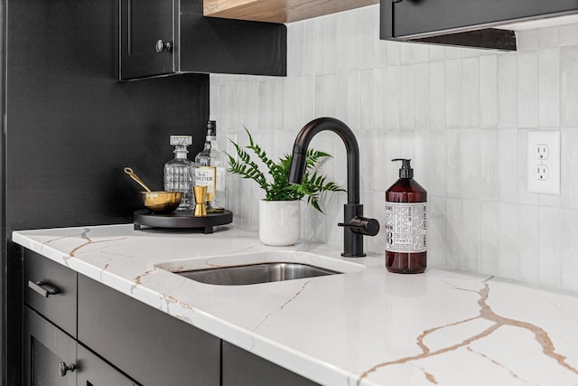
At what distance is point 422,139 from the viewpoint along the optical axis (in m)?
1.79

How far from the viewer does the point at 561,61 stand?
1.44m

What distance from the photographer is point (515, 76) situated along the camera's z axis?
1539 mm

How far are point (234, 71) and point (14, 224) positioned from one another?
0.88 m

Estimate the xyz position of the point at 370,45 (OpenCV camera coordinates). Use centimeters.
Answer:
(22, -39, 194)

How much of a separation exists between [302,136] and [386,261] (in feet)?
1.18

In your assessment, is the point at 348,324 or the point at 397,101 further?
the point at 397,101

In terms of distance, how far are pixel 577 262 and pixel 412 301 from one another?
0.35 meters

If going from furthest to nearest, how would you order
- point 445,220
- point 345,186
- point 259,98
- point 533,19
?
point 259,98 → point 345,186 → point 445,220 → point 533,19

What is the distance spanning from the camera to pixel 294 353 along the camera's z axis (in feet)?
3.43

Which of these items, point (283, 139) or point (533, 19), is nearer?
point (533, 19)

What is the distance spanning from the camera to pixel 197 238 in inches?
88.9

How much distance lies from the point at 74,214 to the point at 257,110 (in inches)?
28.1

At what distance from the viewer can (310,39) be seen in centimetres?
220

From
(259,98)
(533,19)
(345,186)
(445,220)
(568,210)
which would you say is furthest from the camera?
(259,98)

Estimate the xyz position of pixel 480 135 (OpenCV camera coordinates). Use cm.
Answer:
(42, -13, 163)

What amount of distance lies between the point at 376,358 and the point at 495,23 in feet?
1.76

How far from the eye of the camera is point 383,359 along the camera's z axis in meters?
1.01

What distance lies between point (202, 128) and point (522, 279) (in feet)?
4.91

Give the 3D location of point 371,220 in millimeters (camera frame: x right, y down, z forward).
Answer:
(200, 66, 1788)

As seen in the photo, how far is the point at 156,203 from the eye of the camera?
243 centimetres

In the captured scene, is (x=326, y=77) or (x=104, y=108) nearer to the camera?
(x=326, y=77)

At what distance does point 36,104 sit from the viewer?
7.95 ft
